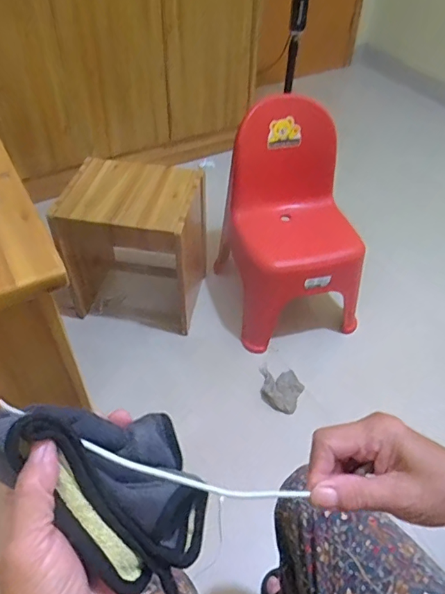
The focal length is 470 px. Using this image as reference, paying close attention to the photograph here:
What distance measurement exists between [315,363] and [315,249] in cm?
34.1

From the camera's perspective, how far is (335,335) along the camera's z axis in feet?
4.698

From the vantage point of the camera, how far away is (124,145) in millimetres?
1859

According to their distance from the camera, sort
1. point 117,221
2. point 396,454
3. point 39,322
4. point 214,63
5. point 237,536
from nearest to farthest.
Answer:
point 396,454 < point 39,322 < point 237,536 < point 117,221 < point 214,63

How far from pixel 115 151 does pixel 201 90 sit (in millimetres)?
416

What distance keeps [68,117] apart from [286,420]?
4.148 feet

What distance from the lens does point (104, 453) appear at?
27.8 cm

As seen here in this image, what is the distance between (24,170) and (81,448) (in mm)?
1614

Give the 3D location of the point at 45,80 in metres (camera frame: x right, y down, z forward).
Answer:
(-0.597, -0.729, 1.572)

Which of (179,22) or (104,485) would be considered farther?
(179,22)

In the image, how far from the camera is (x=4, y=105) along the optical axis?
154.8 cm

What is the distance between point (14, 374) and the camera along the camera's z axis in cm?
61.1

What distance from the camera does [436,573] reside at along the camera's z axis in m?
0.512

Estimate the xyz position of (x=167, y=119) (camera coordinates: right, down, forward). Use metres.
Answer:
(-0.217, -0.700, 1.843)

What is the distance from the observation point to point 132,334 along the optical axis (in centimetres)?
139.3

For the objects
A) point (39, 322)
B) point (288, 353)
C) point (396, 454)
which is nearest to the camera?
point (396, 454)

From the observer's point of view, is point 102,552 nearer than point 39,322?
Yes

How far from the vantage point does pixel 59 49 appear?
1538 millimetres

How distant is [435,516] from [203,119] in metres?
1.839

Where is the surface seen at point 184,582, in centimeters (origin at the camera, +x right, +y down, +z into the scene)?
(-4.4, 33.6, 55.0)

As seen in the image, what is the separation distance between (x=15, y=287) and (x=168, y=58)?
148.4cm

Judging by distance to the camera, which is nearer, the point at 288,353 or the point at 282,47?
the point at 288,353

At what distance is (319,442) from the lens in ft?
1.059
